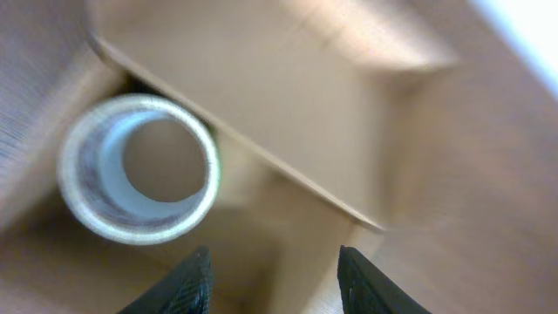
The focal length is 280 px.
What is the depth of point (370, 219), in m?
0.187
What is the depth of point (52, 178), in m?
0.189
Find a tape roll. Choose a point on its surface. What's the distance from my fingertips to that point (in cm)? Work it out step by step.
Where the fingertips would meet: pixel (275, 259), depth ~ 9.5 cm
Tape roll: pixel (132, 219), depth ~ 19.3 cm
Ahead = object depth - fingertip depth = 19.3 - 9.5 = 9.8 cm
Right of the fingertips ~ -9.8 cm
Down from the fingertips ~ 0.9 cm
Total distance = sqrt(ahead**2 + right**2 + down**2) = sqrt(9.8**2 + (-9.8)**2 + 0.9**2) = 13.9 cm
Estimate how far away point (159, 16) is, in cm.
16.0
